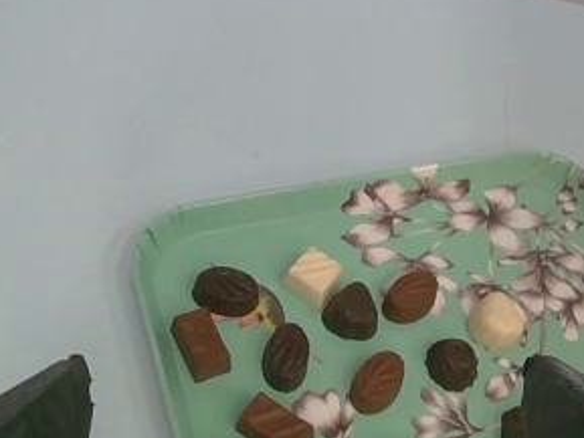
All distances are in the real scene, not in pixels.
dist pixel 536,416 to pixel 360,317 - 285 mm
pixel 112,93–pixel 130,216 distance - 102 mm
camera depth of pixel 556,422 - 125 mm
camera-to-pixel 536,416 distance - 137 mm
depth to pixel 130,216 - 459 mm
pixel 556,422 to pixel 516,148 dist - 444 mm
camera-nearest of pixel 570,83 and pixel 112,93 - Pixel 112,93
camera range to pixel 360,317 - 421 mm
